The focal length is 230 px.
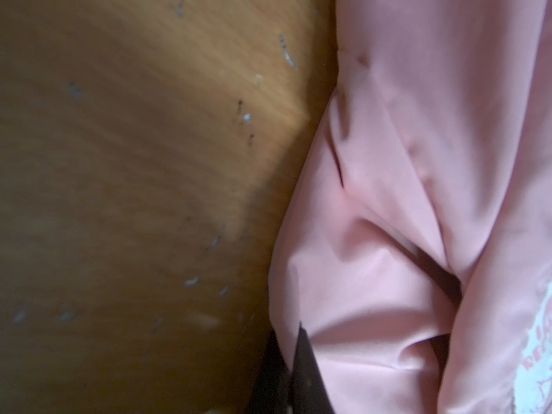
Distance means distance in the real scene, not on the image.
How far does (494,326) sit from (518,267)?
2.5 centimetres

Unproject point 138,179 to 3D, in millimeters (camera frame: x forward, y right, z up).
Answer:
(71, -40, 8)

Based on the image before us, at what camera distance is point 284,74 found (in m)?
0.092

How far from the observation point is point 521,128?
0.265ft

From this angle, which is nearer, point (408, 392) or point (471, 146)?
point (471, 146)

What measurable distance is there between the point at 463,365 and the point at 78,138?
0.516 feet

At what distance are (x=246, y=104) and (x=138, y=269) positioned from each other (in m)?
0.062

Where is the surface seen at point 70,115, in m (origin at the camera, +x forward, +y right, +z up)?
(0.063, -0.053, 0.022)

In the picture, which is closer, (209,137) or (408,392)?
(209,137)

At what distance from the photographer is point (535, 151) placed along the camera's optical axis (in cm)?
8.3

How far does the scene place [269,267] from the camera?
0.093m

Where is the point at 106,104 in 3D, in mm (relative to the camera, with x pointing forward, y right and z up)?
(67, -46, 26)

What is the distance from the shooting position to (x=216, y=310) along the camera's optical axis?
0.083 metres

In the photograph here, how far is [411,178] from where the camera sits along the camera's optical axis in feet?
0.286

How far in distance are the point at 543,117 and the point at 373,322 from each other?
0.097 m

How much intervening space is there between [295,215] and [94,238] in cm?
6.2

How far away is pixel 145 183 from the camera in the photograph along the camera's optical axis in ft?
0.235

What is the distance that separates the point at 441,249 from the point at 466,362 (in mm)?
46

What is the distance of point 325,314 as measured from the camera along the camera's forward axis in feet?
0.302

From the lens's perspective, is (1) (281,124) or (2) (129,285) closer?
(2) (129,285)

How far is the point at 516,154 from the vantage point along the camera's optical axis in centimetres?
8.4
